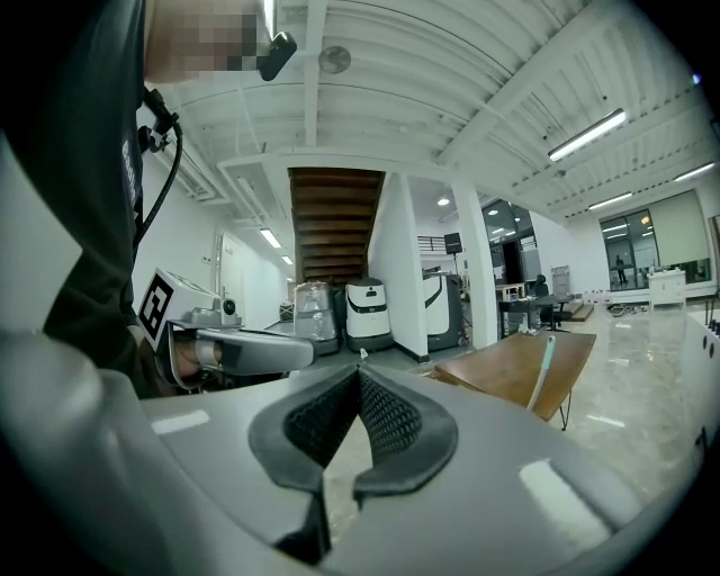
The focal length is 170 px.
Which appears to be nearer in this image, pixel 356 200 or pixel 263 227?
pixel 356 200

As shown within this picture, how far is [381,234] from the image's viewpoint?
2.62 m

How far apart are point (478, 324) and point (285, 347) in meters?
2.35

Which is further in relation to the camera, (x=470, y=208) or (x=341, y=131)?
(x=470, y=208)

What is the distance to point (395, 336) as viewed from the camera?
7.680 ft

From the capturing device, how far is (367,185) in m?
2.18

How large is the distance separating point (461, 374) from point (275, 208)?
10.748 ft

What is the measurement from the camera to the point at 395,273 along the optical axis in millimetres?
2259

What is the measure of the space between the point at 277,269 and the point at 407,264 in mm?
4140

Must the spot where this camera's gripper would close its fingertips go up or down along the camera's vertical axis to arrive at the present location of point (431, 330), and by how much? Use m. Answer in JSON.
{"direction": "down", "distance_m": 0.594}

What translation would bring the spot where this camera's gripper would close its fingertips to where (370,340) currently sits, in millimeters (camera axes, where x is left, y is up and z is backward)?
(-138, -768, -2131)

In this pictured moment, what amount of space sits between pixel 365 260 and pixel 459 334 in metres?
2.09

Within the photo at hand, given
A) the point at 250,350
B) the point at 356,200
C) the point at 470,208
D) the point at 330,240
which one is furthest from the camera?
the point at 330,240

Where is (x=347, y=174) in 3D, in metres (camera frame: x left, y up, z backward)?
(0.177, 1.334, -1.954)

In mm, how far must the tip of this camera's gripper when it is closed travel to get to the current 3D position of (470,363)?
945

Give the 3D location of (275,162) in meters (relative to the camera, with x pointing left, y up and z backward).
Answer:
(0.913, 1.249, -1.483)

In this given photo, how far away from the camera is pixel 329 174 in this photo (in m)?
1.89

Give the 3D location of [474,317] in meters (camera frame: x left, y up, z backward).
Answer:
(-1.444, -0.483, -1.915)

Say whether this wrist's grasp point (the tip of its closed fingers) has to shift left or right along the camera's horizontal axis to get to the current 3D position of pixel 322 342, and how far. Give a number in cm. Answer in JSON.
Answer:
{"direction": "left", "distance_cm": 53.3}

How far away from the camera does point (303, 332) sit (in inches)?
89.24

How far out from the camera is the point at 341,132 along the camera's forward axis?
57.59 inches

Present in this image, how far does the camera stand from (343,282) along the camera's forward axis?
133.70 inches

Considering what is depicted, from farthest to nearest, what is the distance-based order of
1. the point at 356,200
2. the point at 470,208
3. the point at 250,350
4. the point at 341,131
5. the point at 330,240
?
the point at 330,240
the point at 356,200
the point at 470,208
the point at 341,131
the point at 250,350

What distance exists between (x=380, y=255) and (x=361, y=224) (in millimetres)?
602

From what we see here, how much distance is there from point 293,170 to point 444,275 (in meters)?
2.35

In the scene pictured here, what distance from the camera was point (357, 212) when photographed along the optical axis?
244.6 centimetres

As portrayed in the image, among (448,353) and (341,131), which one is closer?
(341,131)
